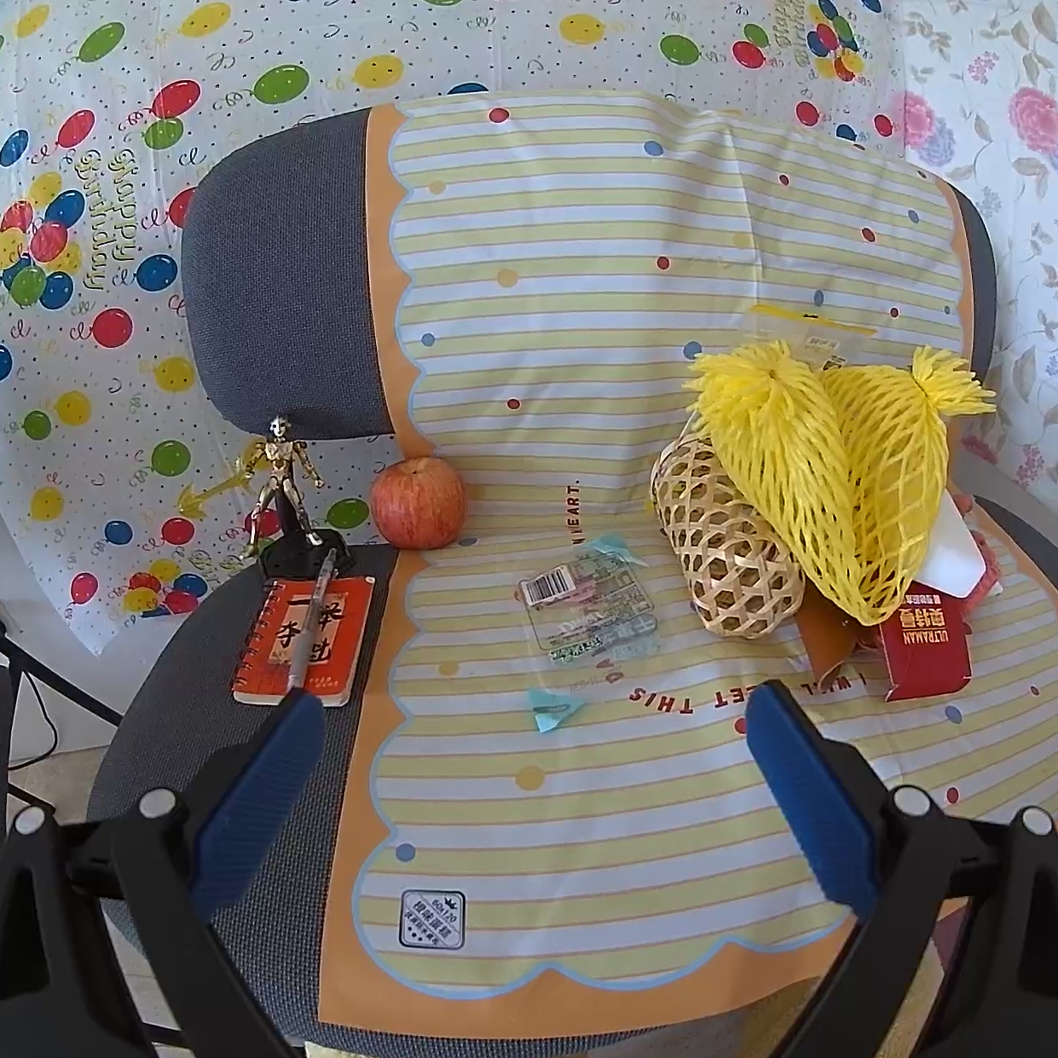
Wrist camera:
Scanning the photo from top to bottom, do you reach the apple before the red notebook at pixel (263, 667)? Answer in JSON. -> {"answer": "yes"}
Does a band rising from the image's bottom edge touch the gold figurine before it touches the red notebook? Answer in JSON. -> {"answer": "no"}
